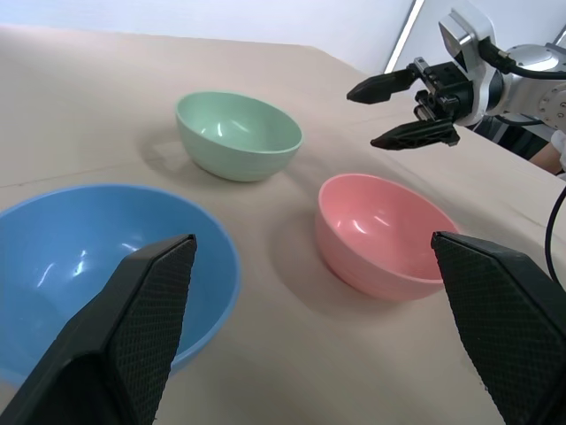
Question: Need to know if point 515,302 is further from the camera than point 95,161. Return JSON.
Answer: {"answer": false}

Question: Pick the farther one: point 113,156 or point 382,271. Return JSON.
Answer: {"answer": "point 113,156"}

Question: Point 103,96 and point 435,96: which is further from the camera? Return JSON.
Answer: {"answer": "point 103,96"}

Question: Is the gap between the camera and point 314,177 smaller than 20 centimetres? Return JSON.
Answer: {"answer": false}

